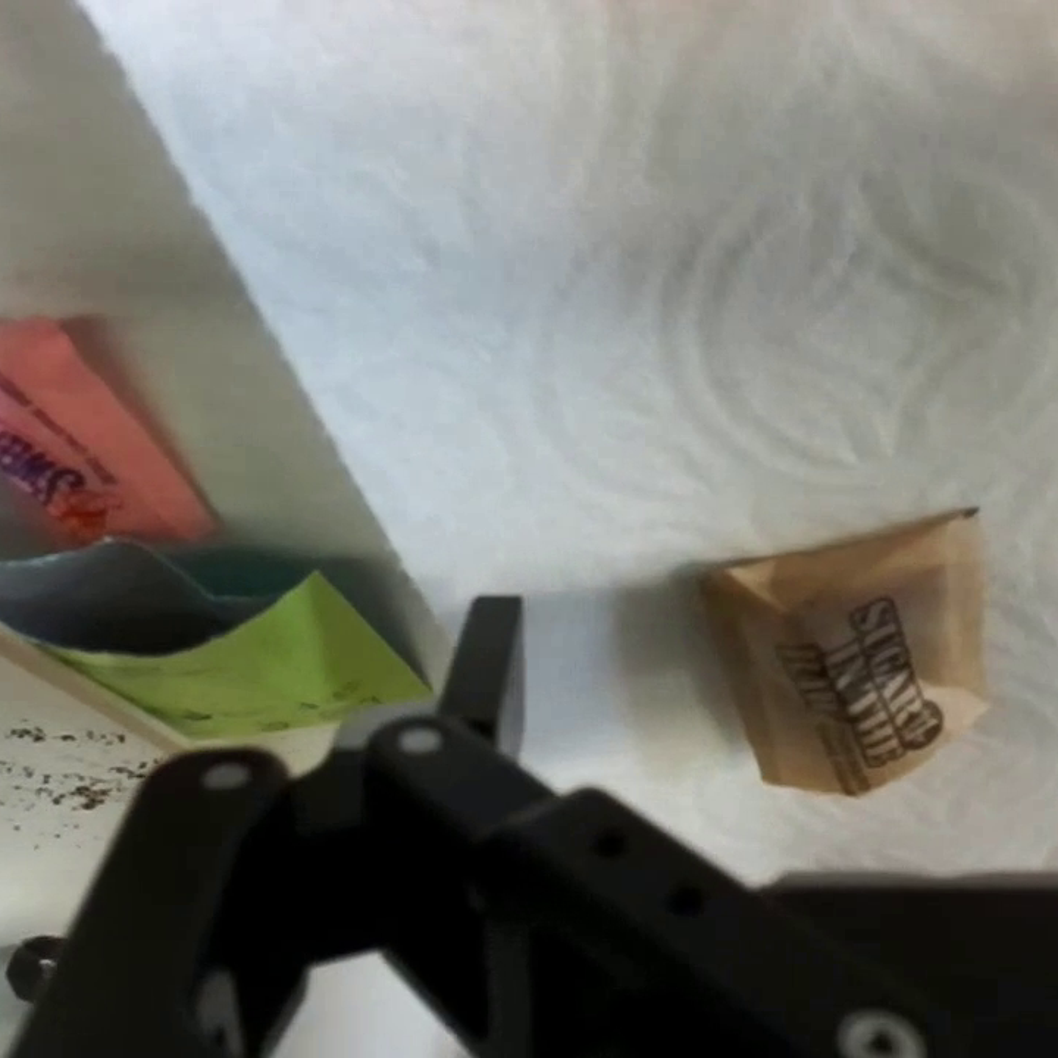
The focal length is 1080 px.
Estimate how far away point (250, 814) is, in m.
0.101
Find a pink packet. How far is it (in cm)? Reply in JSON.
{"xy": [27, 401], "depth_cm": 16.0}
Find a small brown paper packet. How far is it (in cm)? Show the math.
Pixel: (842, 619)
Edges: (733, 694), (980, 634)
Size in pixels = √((980 - 733)² + (694 - 634)²) = 254 px
Actual size ≈ 4.3 cm
Distance from the camera = focal length × actual size / size in pixels = 1080 × 4.3 / 254 = 18.3 cm
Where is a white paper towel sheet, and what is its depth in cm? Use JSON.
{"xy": [738, 276], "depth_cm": 14.6}
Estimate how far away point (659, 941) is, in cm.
8.0
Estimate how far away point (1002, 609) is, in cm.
18.5
